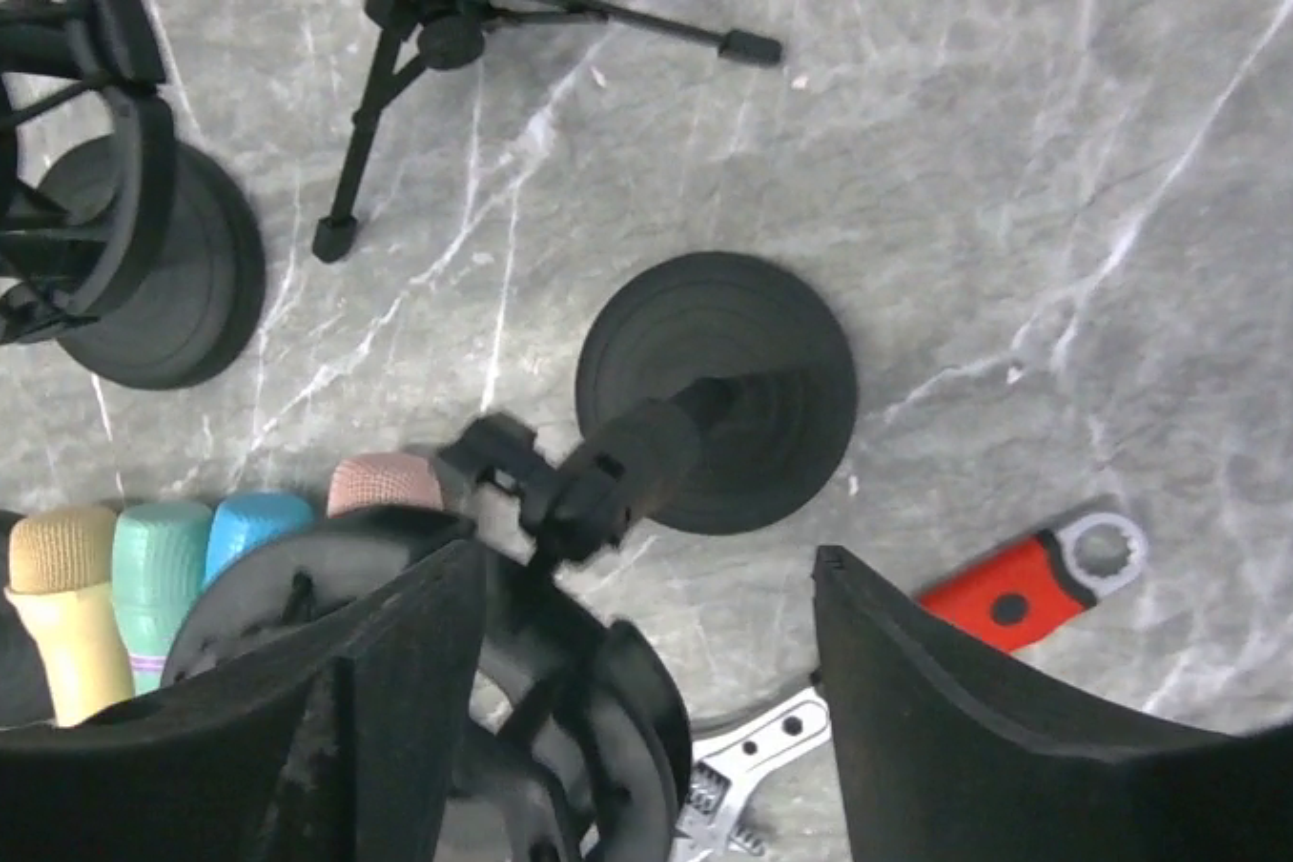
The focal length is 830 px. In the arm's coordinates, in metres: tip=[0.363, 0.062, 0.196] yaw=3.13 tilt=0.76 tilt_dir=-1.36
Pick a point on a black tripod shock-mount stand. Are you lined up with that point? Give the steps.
Black tripod shock-mount stand: at (103, 258)
Going straight down, the gripper lands at: (756, 443)
Error right in the picture ≈ -0.119 m
Error up in the picture ≈ 0.057 m
Picture right, in the arm's axes = (cos(yaw), sin(yaw)) = (cos(3.13), sin(3.13)) = (-1.000, 0.012)
Picture up, in the arm's axes = (-sin(yaw), cos(yaw)) = (-0.012, -1.000)
Move = error right × picture right + error up × picture up = -0.119 × (-1.000, 0.012) + 0.057 × (-0.012, -1.000) = (0.118, -0.058) m
Goal = tip + move = (0.363, 0.062) + (0.118, -0.058) = (0.481, 0.004) m
Length of the move = √(0.118² + (-0.058)²) = 0.131 m
Lined up (within 0.02 m)? 0.131 ≥ 0.02, so no
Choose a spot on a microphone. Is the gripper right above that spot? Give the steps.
Microphone: at (58, 592)
Going straight down, the gripper lands at: (756, 443)
Error right in the picture ≈ -0.293 m
Error up in the picture ≈ -0.066 m
Picture right, in the arm's axes = (cos(yaw), sin(yaw)) = (cos(3.13), sin(3.13)) = (-1.000, 0.012)
Picture up, in the arm's axes = (-sin(yaw), cos(yaw)) = (-0.012, -1.000)
Move = error right × picture right + error up × picture up = -0.293 × (-1.000, 0.012) + (-0.066) × (-0.012, -1.000) = (0.294, 0.062) m
Goal = tip + move = (0.363, 0.062) + (0.294, 0.062) = (0.657, 0.124) m
Length of the move = √(0.294² + 0.062²) = 0.300 m
Lined up (within 0.02 m)? 0.300 ≥ 0.02, so no
